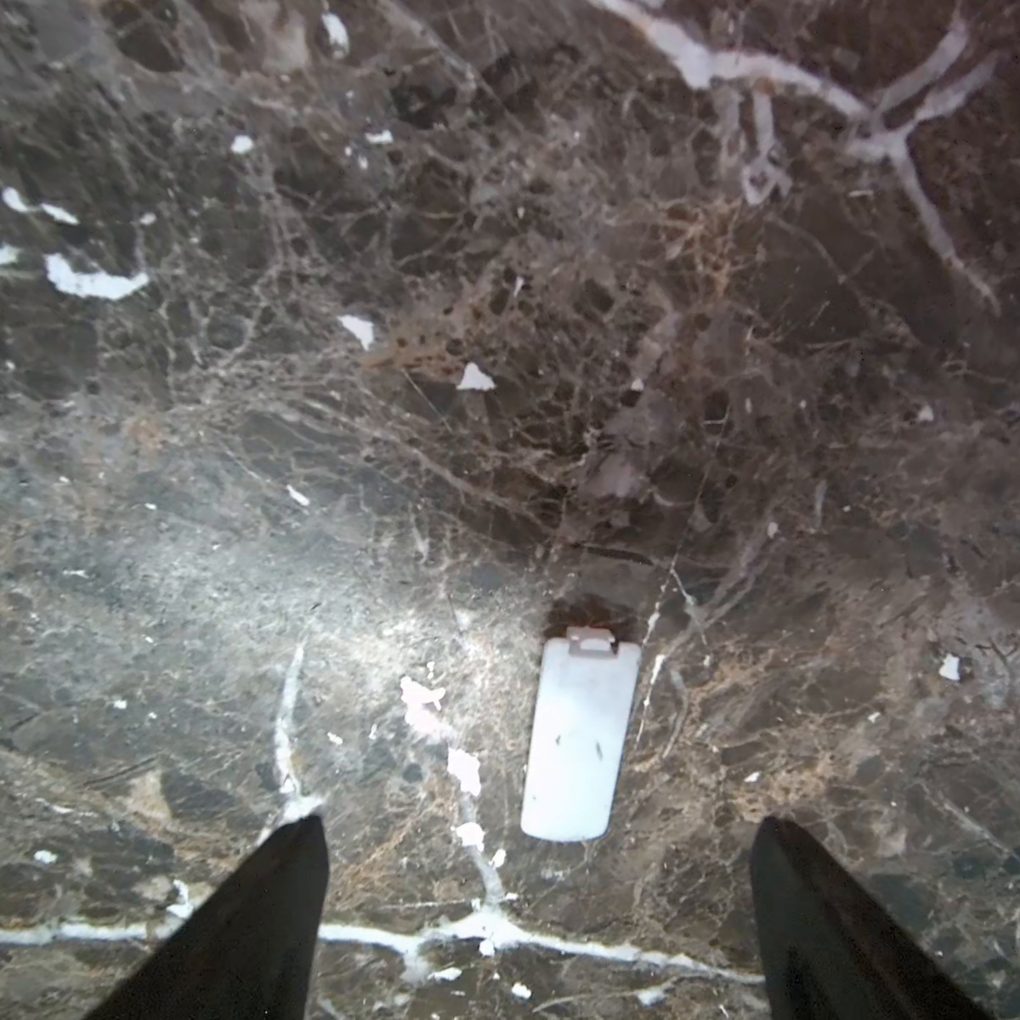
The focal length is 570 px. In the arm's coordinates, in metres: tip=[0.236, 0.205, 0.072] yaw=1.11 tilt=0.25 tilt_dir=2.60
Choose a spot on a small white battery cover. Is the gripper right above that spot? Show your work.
Small white battery cover: at (590, 667)
Where the gripper would land: (524, 673)
Error right in the picture ~ 0.016 m
Error up in the picture ~ 0.006 m
Picture right, in the arm's axes = (cos(yaw), sin(yaw)) = (cos(1.11), sin(1.11)) = (0.445, 0.896)
Picture up, in the arm's axes = (-sin(yaw), cos(yaw)) = (-0.896, 0.445)
Move = error right * picture right + error up * picture up = 0.016 * (0.445, 0.896) + 0.006 * (-0.896, 0.445) = (0.002, 0.017) m
Target = tip + move = (0.236, 0.205) + (0.002, 0.017) = (0.238, 0.222) m
Distance to move = sqrt(0.002**2 + 0.017**2) = 0.017 m
Lined up (within 0.02 m)? 0.017 < 0.02, so yes
